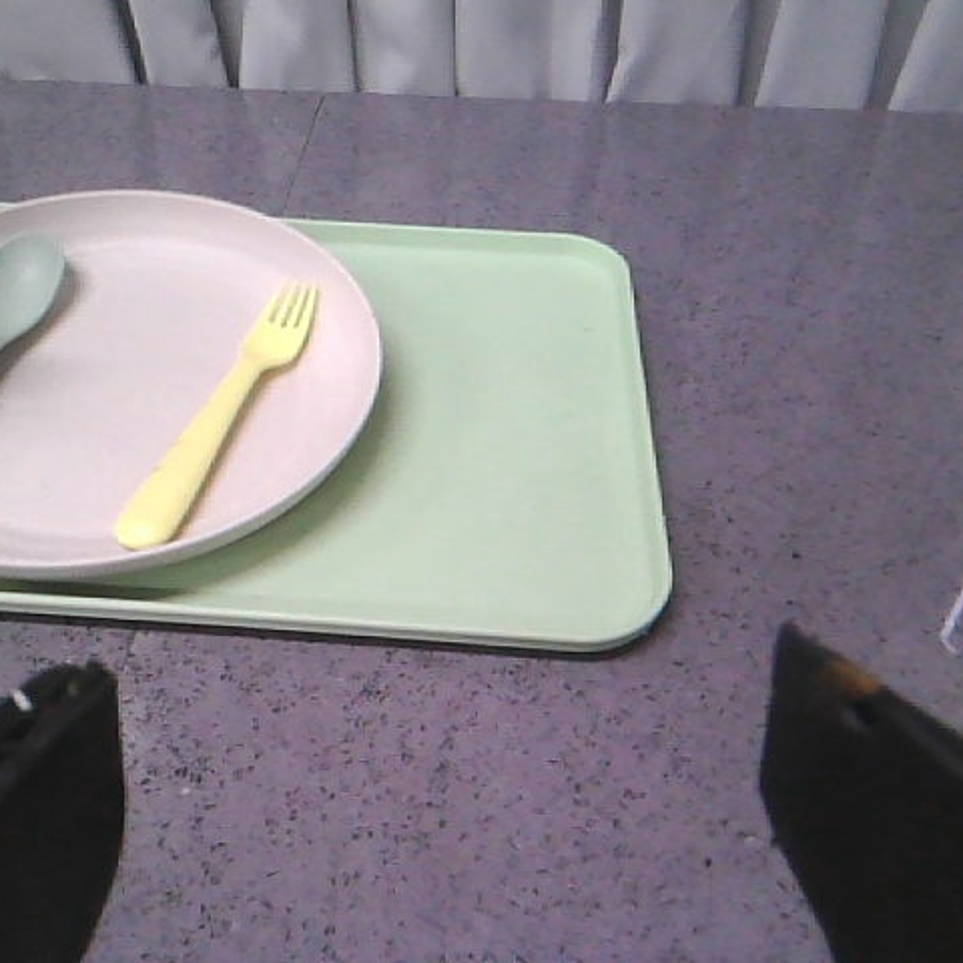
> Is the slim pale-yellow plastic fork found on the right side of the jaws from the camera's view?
no
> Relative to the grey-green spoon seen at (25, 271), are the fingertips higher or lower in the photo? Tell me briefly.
The fingertips are lower in the photo.
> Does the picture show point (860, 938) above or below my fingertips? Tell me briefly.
Point (860, 938) appears below the fingertips in the picture.
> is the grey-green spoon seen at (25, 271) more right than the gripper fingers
no
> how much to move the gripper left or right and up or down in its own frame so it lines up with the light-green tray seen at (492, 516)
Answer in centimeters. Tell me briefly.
You'd move 2.4 cm right and 8.3 cm down.
